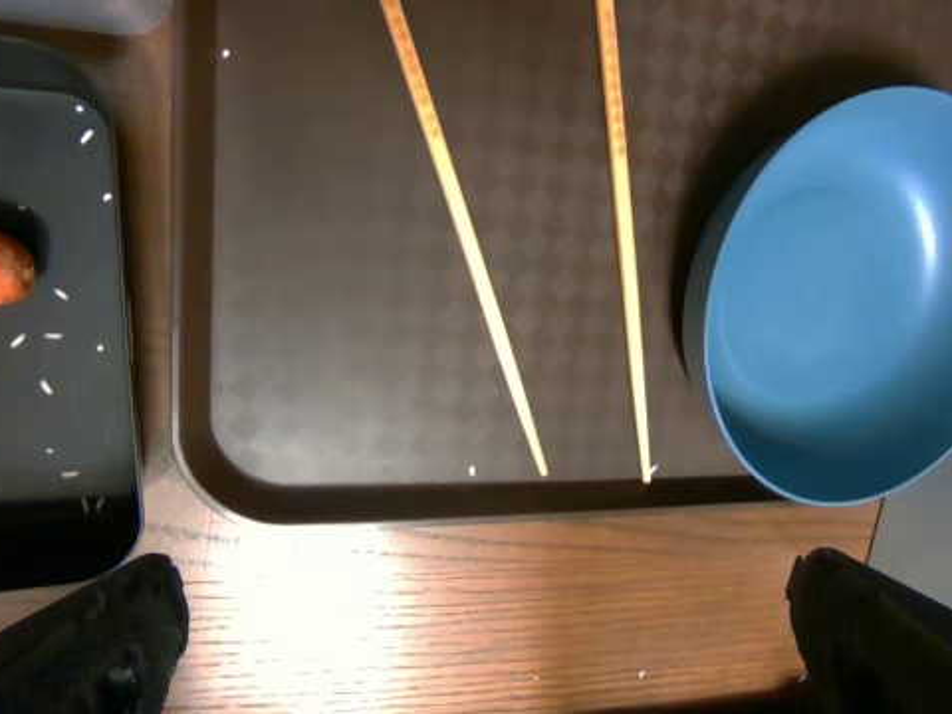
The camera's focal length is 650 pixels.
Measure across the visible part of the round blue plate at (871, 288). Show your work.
Actual size ≈ 20.0 cm
Opposite edges: (795, 499), (942, 95)
Size in pixels = √((942 − 795)² + (499 − 95)²) = 430 px
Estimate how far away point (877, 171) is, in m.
0.333
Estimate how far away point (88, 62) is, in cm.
23.4
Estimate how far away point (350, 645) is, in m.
0.320
